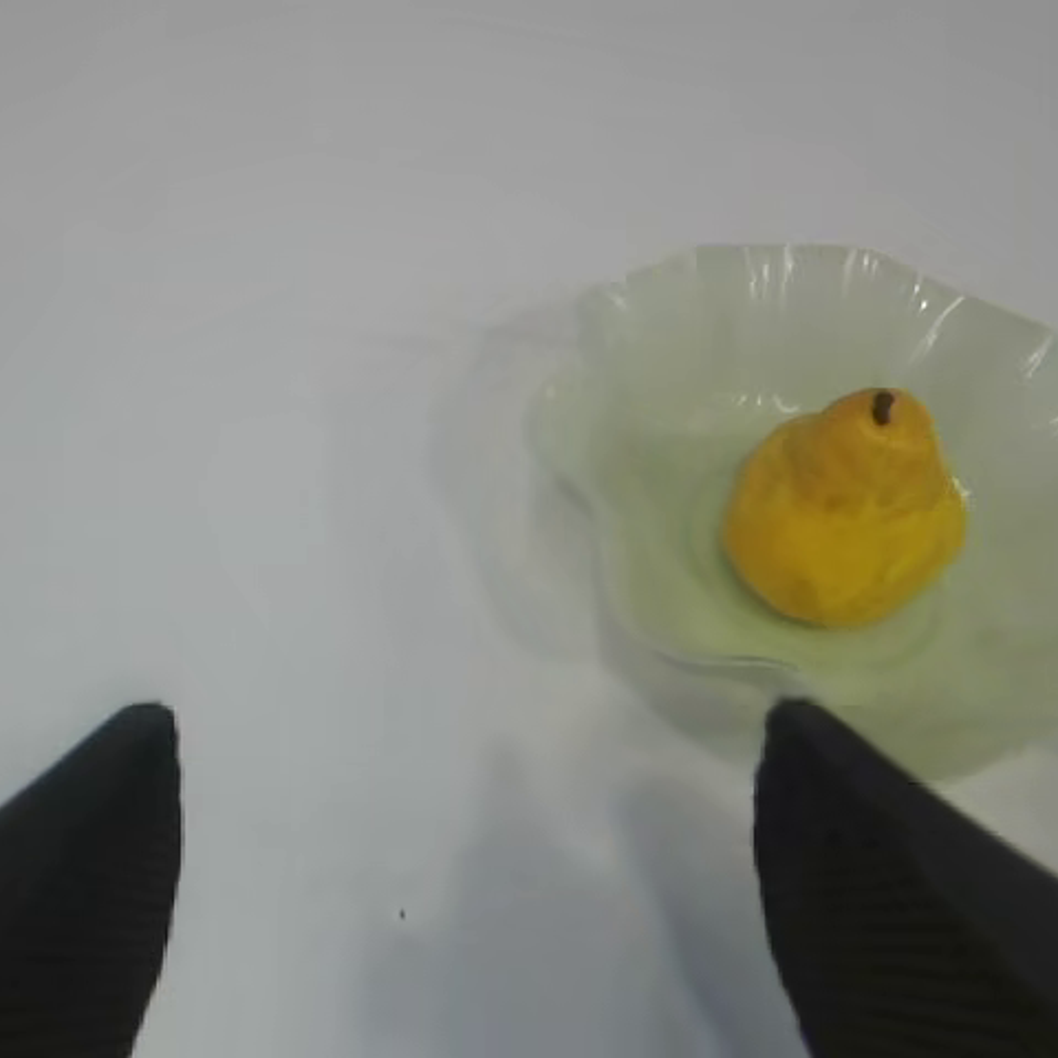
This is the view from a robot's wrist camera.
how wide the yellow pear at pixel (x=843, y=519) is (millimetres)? 70 mm, roughly.
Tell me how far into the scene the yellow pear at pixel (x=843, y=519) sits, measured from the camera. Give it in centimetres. Approximately 32.5 cm.
